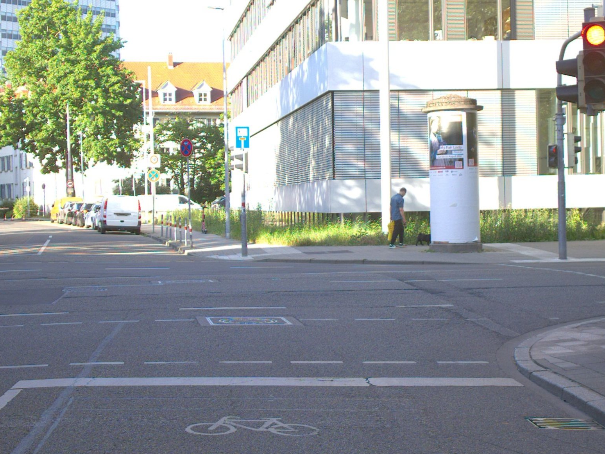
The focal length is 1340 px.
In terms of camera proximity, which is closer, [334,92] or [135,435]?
[135,435]

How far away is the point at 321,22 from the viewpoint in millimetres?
53309

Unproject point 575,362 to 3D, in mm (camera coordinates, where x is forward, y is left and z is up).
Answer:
(12543, -2552, -1259)

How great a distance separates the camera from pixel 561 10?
47.9 metres

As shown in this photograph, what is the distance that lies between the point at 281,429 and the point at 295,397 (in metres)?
1.43

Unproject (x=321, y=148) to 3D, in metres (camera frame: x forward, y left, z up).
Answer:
(53.25, -0.77, 3.08)

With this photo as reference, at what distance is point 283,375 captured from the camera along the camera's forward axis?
11912 millimetres

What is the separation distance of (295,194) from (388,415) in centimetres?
5146

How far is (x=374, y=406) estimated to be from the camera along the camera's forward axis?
10.3 m

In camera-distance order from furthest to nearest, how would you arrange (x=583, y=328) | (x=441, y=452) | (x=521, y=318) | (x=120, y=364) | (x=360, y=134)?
(x=360, y=134)
(x=521, y=318)
(x=583, y=328)
(x=120, y=364)
(x=441, y=452)

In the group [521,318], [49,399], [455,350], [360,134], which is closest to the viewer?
[49,399]

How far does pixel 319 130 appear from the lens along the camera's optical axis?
53.6m

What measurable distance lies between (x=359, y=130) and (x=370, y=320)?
3056 cm

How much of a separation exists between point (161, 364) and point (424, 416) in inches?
141

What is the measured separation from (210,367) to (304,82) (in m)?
45.4

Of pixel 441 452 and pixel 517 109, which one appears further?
pixel 517 109

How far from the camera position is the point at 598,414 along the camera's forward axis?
10.1m

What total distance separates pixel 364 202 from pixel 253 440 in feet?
126

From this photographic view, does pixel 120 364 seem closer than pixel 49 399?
No

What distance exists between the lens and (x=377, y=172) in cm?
4723

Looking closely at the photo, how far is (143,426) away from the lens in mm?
9179

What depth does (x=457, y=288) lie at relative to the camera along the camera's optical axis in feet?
73.2

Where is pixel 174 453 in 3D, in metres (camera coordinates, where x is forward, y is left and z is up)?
(8.24, 0.79, -1.38)
